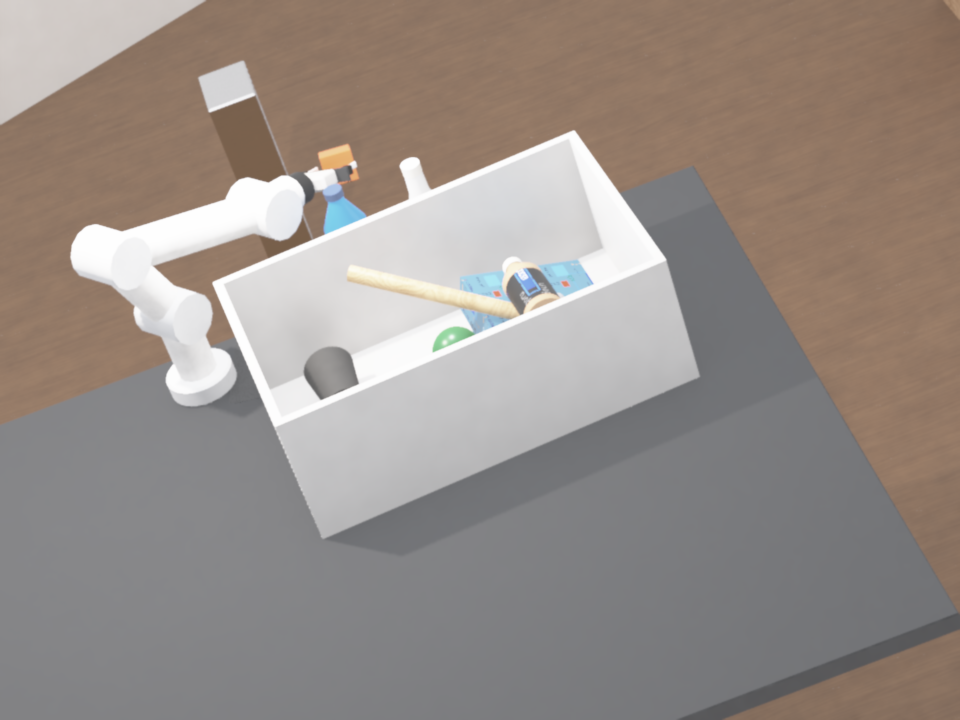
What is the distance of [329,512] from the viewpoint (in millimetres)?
3821

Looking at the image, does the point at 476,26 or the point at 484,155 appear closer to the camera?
the point at 484,155

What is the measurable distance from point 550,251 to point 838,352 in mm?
1317

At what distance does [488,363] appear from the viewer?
3.765 m

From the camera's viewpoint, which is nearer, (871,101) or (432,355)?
(432,355)

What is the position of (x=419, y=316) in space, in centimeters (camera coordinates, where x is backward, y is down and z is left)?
(-416.3, -6.8, 9.5)

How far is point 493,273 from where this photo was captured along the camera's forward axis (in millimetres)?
4063

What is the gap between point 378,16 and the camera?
6.872 m

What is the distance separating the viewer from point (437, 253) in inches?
161.80

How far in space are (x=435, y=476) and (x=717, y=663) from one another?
59.6 centimetres

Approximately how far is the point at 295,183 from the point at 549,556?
843 millimetres

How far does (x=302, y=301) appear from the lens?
4.082 meters

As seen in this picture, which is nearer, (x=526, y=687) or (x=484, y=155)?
(x=526, y=687)

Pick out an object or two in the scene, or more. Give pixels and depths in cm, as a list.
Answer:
- hammer (432, 292): 393.7 cm

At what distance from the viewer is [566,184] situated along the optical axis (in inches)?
161.95

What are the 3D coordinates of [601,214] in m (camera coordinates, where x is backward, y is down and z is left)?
(-4.073, -0.223, -0.186)

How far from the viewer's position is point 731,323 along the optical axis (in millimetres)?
3970

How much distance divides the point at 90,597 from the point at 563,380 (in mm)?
762
